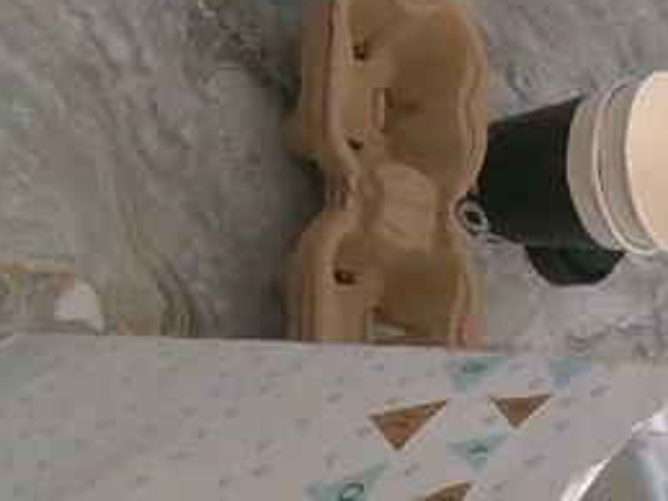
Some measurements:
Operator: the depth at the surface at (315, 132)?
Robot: 43.1 cm
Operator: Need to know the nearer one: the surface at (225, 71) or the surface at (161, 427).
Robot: the surface at (161, 427)
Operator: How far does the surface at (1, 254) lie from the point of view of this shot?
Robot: 38.2 cm
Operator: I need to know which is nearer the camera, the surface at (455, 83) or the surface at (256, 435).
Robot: the surface at (256, 435)
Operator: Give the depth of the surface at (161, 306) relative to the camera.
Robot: 42.9 cm
